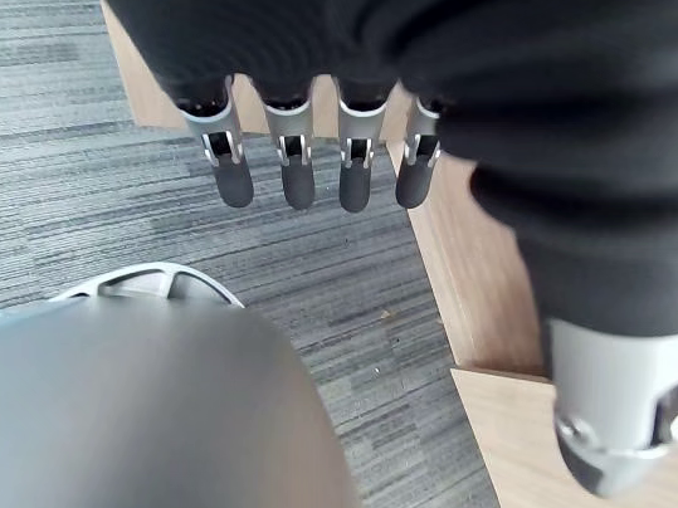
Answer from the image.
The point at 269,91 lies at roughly 0.11 m from the camera.
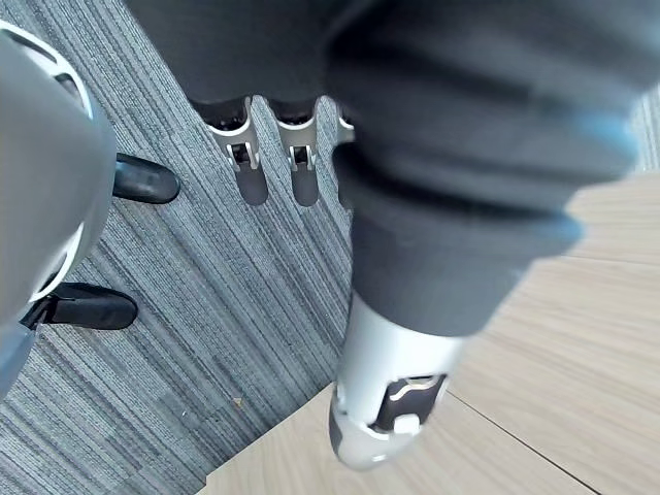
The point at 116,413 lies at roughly 0.55 m from the camera.
